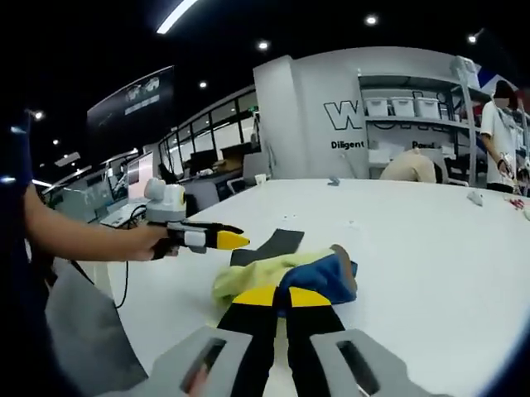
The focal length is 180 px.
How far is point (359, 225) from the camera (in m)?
0.481
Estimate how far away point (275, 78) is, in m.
2.294
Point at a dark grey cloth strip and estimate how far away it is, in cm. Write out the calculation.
Pixel: (284, 243)
Opposite edges: (231, 255), (302, 236)
Size in the image = √((302 - 231)² + (255 - 236)²) = 73 px
Real size ≈ 20.0 cm
Distance = focal length · real size / size in the image = 180 · 20.0 / 73 = 49.3 cm
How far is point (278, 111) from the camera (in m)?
2.493
